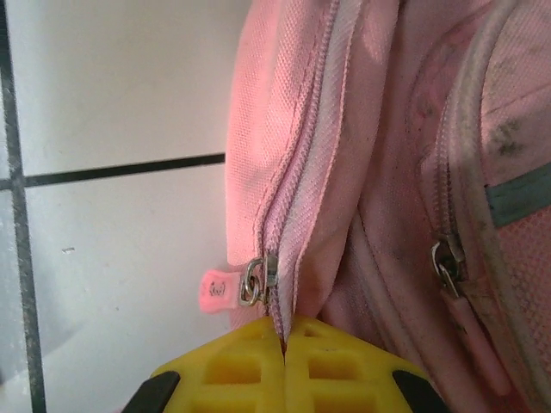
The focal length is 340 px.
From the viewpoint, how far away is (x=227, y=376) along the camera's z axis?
0.071 meters

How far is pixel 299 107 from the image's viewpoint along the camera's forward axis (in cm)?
8.3

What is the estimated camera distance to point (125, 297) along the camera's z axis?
113 millimetres

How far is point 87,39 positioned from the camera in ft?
0.397

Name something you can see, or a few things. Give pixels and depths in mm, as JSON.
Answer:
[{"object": "metal slider", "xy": [250, 284], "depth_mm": 88}]

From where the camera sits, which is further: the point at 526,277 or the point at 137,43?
the point at 137,43

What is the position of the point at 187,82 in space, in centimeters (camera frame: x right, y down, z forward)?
(-3.2, -4.7, 12.5)

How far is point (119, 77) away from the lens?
0.397 feet

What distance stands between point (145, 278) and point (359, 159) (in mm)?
79

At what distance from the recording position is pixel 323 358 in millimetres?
70

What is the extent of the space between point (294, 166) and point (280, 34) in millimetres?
35

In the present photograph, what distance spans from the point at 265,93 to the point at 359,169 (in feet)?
0.109

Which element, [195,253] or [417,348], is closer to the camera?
[417,348]

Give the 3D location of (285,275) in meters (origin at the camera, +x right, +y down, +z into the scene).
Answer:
(0.002, 0.016, 0.081)

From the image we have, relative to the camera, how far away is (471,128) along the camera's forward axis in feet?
0.267

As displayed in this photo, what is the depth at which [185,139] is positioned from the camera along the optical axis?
0.122m

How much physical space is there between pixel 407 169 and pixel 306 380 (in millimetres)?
72

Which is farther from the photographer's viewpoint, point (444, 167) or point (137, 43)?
point (137, 43)
